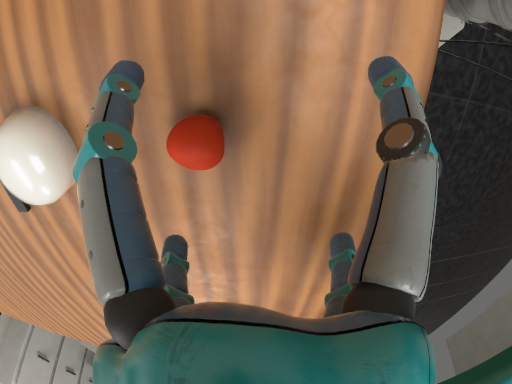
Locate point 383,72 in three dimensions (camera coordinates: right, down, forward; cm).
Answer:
(4.5, -4.2, 7.8)

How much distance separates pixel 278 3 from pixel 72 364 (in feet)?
14.95

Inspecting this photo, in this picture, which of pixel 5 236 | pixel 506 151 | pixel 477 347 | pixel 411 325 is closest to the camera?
pixel 411 325

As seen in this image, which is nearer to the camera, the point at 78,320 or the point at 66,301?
the point at 66,301

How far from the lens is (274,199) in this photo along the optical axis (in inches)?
12.74

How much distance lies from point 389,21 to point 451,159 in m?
1.52

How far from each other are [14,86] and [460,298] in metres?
4.44

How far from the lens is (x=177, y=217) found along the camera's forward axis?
34.4 centimetres

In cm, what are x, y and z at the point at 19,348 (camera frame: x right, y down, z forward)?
(-282.0, 186.6, 182.3)

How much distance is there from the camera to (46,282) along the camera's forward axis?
1.693 ft

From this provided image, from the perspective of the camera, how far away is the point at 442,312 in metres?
3.04

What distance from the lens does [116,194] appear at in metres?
0.05

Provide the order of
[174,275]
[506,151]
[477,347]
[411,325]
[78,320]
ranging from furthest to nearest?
[477,347] → [506,151] → [78,320] → [174,275] → [411,325]

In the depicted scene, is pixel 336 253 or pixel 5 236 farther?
pixel 5 236

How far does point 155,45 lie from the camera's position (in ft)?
0.66

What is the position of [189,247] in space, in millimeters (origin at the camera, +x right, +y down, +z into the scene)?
(-101, 85, 387)

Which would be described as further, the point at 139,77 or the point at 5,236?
the point at 5,236

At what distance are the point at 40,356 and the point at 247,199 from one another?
374.0 centimetres

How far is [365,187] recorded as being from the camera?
0.31m

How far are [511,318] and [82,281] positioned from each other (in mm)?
5901

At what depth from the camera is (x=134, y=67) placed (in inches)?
3.34

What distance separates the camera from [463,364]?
3.69 m

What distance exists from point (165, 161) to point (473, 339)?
663.1 centimetres
